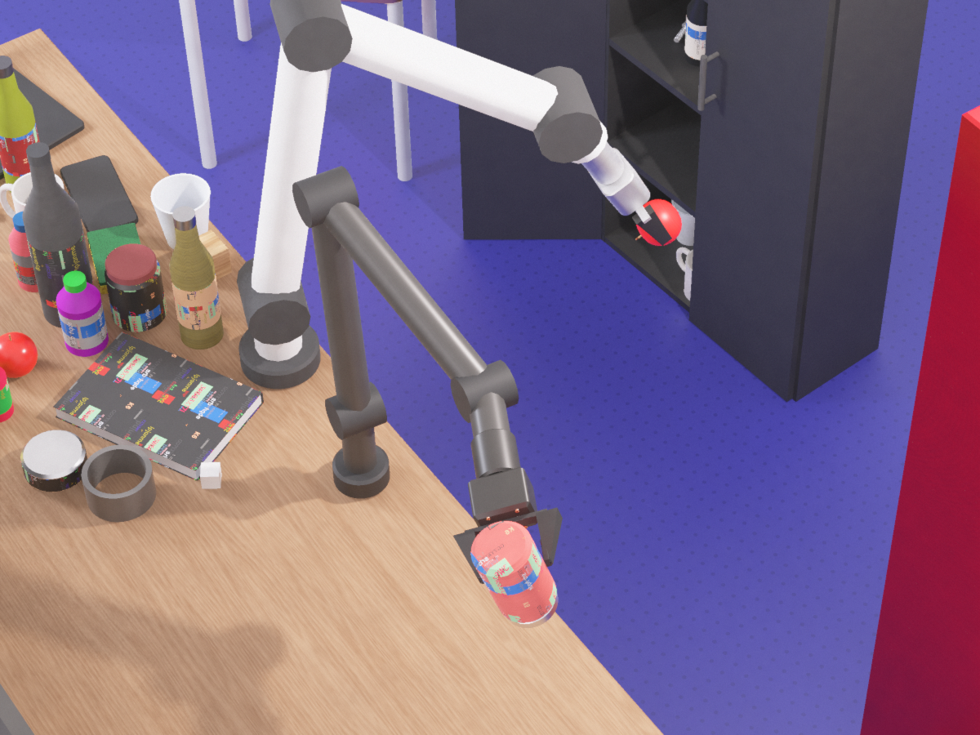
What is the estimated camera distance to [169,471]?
3236 mm

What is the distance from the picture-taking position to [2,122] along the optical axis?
11.470 feet

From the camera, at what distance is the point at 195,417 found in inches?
128.75

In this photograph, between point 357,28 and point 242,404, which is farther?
point 242,404

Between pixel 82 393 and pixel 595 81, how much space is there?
132.8 cm

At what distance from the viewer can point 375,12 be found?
502.0cm

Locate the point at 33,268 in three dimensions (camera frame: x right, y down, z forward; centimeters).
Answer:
(-62.5, -13.6, 335.9)

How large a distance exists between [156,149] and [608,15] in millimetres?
1048

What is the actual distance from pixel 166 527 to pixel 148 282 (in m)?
0.370

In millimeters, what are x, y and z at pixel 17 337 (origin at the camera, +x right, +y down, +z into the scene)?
(-641, -40, 3327)

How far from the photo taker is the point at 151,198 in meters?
3.464

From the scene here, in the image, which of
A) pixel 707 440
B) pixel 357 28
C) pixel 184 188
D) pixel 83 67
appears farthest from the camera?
pixel 83 67

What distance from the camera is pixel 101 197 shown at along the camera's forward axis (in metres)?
3.583

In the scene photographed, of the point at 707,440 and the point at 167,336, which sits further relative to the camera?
the point at 707,440

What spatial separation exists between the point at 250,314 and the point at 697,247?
1245 mm

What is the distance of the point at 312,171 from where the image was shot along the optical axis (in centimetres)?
309.5

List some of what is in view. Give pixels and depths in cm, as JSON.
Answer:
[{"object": "bottle", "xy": [82, 316], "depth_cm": 332.1}]

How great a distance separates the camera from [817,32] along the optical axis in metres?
3.680
